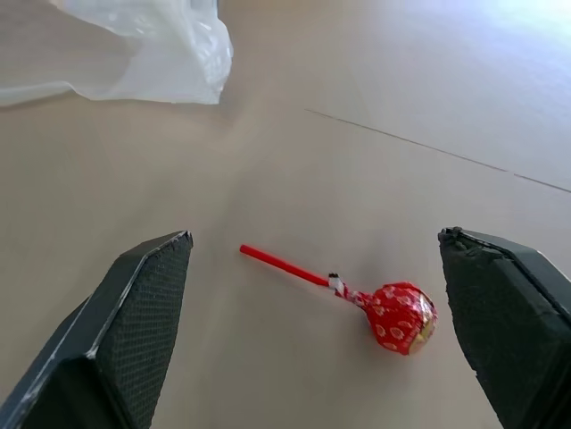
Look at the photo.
Compute the norm of the vector from the spot at pixel x=155, y=293 to the spot at pixel x=294, y=175. (in mm) Digits only. 133
From where this photo was taken, how far away is the spot at pixel x=517, y=323? (in mm) Digits only. 66
What is the distance between the camera and the spot at pixel x=260, y=260? (in mm) Digits only. 162
How far is the spot at pixel x=443, y=242 from me, looking through this camera? (in mm) Digits only. 99
